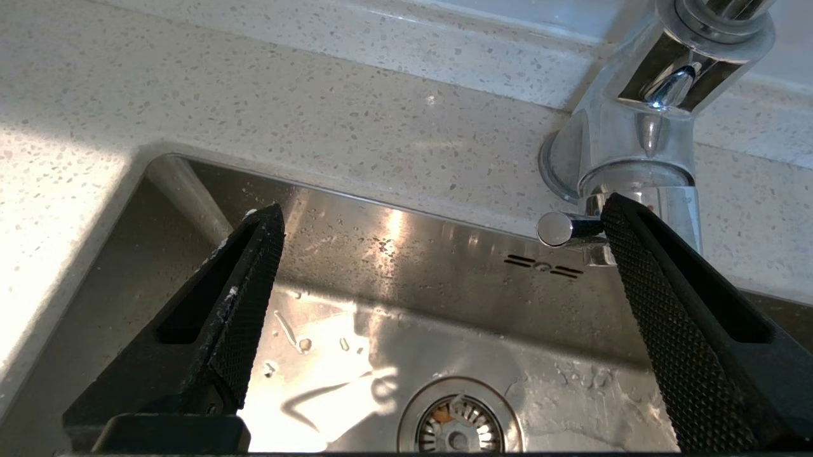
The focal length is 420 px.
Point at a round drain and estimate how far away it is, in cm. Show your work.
Position in the image: (458, 419)
Edges: (403, 415), (513, 415)
Apparent span = 513 − 403 = 110 px
Actual span ≈ 10.2 cm
Distance = focal length × actual span / apparent span = 420 × 10.2 / 110 = 38.9 cm
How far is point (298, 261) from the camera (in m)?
0.363
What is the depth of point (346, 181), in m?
0.260
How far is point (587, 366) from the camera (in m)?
0.406
